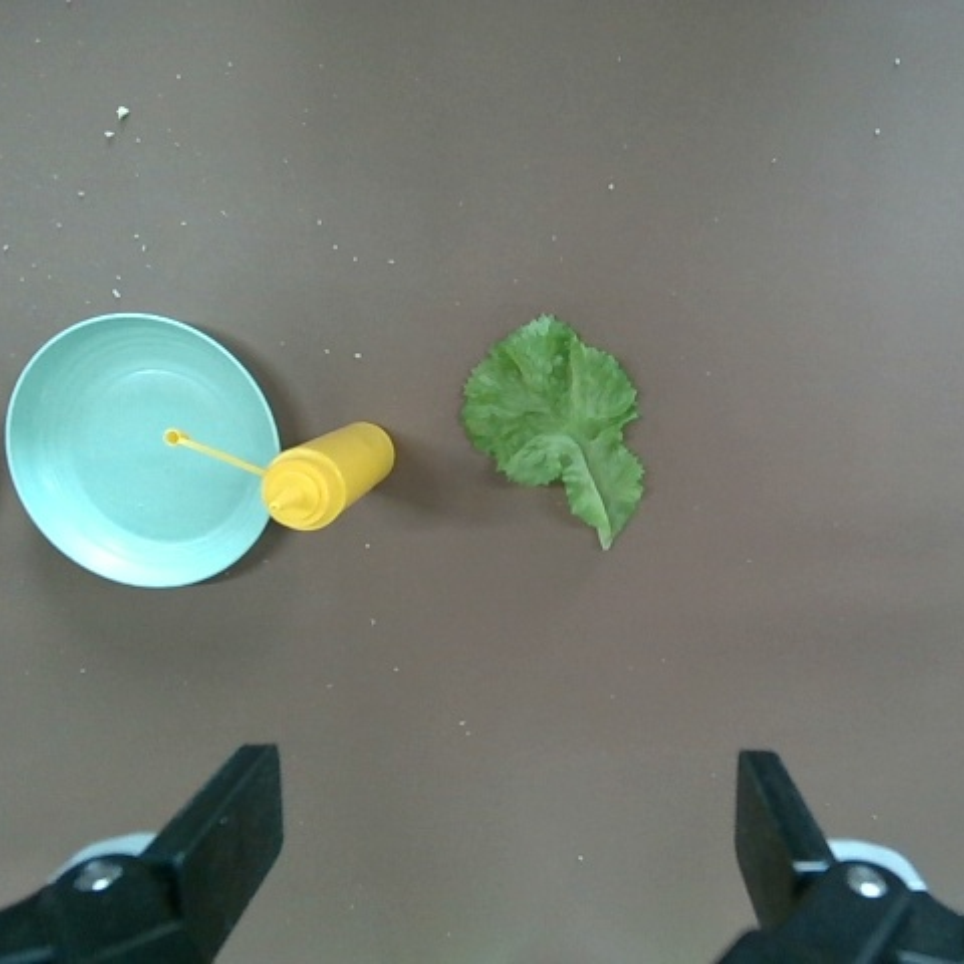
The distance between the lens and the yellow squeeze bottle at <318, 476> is 42.8 centimetres.
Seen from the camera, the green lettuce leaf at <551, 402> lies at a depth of 55.7 centimetres.
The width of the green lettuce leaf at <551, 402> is 14.2 centimetres.
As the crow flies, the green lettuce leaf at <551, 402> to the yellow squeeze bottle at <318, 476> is 18.8 centimetres.
